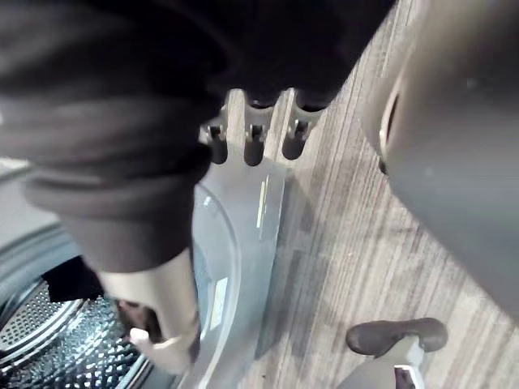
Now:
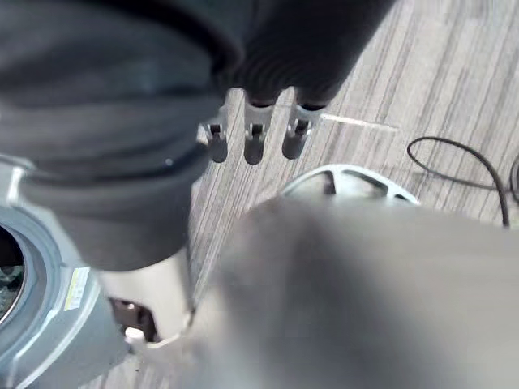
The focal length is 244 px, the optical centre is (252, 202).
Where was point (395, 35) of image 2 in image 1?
out of view
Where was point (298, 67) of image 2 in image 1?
on the gripper
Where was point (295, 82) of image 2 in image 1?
on the gripper
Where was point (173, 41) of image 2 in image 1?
on the gripper
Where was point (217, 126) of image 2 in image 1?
on the gripper
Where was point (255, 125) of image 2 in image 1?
on the gripper
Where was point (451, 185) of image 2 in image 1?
out of view
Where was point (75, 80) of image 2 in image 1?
on the gripper
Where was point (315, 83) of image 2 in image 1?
on the gripper
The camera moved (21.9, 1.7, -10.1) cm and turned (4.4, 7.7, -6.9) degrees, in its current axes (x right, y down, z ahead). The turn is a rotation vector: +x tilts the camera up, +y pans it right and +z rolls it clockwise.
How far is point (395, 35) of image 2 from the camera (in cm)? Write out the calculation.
Same point in image 1: out of view, so can't triangulate
Depth ≈ 55.4 cm
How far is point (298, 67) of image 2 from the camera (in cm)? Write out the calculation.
Same point in image 1: it moves with the camera, so can't triangulate
Depth ≈ 6.6 cm
